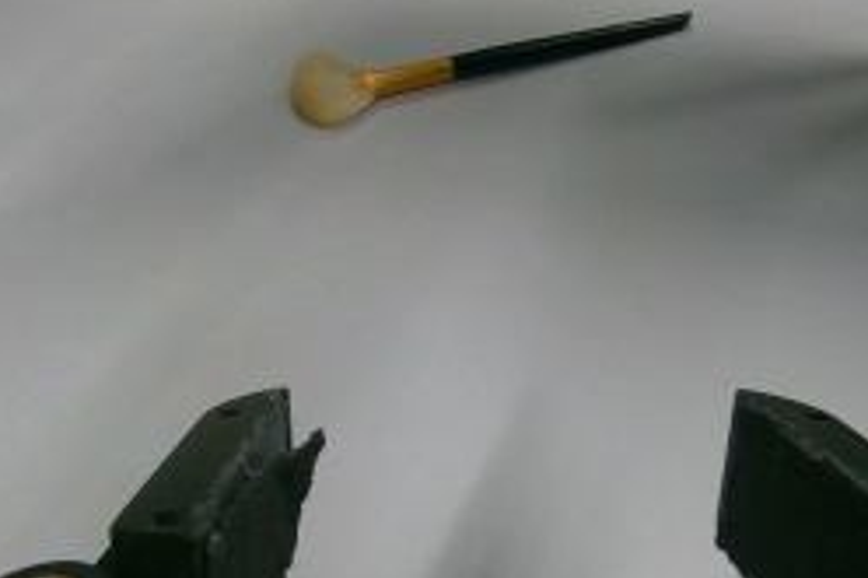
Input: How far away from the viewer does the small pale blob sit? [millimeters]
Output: About 236 millimetres from the camera.
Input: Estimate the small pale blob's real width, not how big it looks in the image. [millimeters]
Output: It measures about 24 millimetres.
